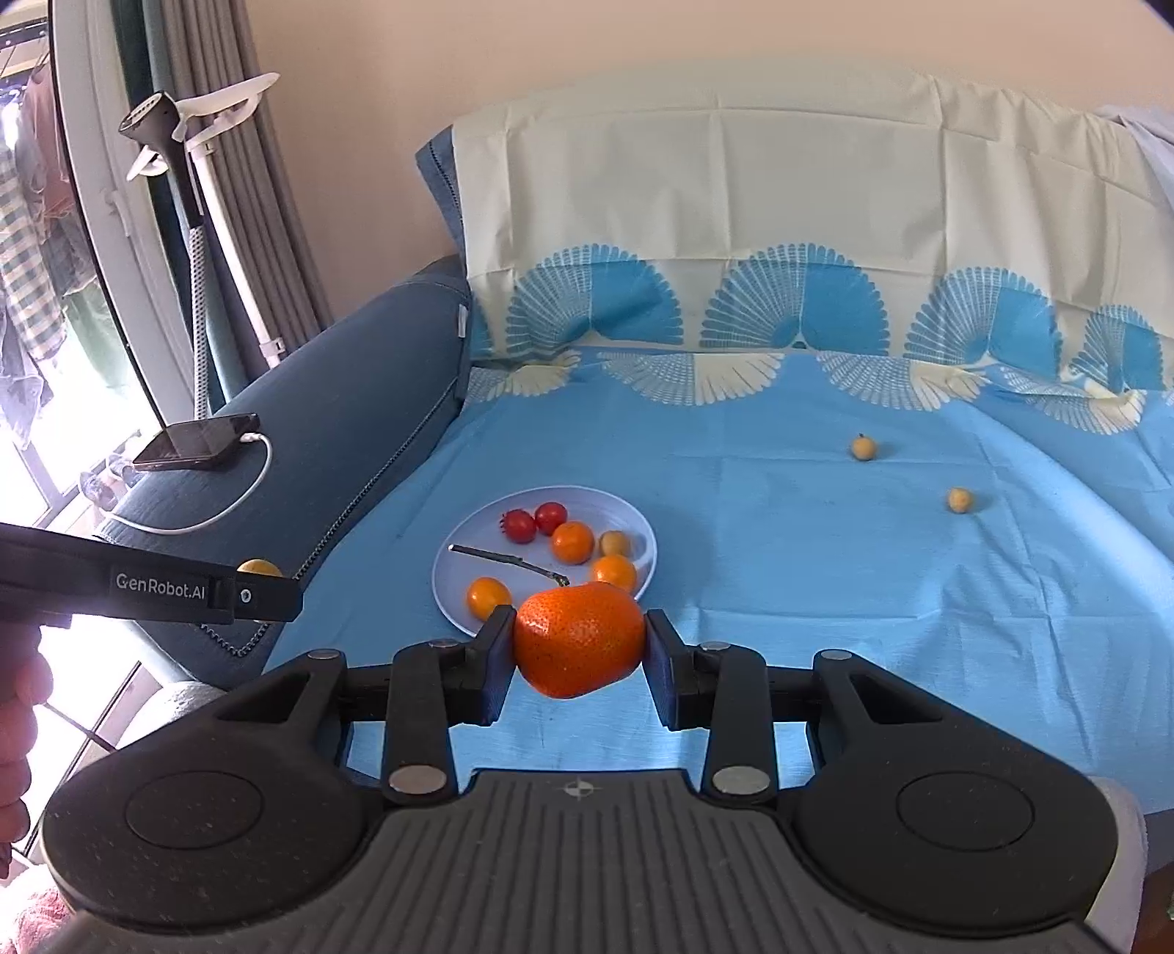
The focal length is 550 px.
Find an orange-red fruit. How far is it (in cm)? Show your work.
Position in the image: (577, 637)
Edges: (569, 587), (589, 691)
Size in pixels = √((589 - 569)² + (691 - 587)²) = 106 px
True size ≈ 2.6 cm
Distance from the camera = focal length × true size / size in pixels = 550 × 2.6 / 106 = 13.5 cm
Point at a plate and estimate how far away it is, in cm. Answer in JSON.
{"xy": [605, 511], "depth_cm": 52.2}
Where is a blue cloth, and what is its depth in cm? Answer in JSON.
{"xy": [1029, 607], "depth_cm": 34.3}
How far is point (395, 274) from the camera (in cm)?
103.7
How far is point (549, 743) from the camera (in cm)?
35.4
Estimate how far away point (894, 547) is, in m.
0.436
